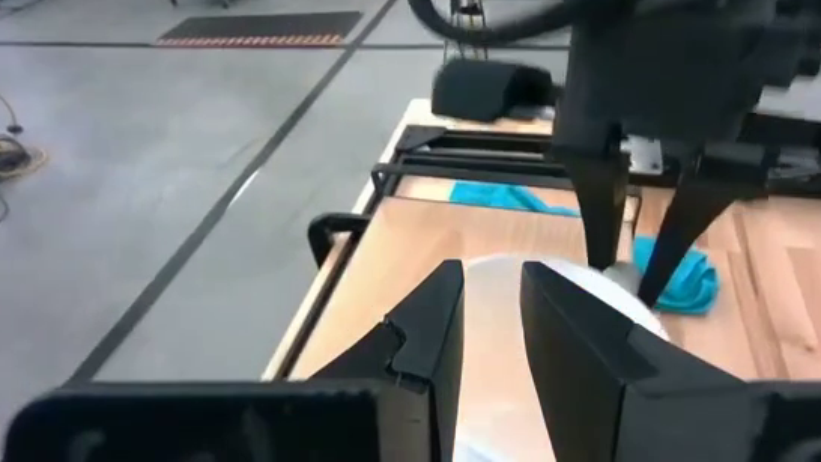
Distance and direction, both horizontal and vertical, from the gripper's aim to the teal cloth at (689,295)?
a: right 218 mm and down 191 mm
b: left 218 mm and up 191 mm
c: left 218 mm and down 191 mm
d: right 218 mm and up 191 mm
a
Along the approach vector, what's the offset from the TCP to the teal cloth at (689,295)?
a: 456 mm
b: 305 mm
b
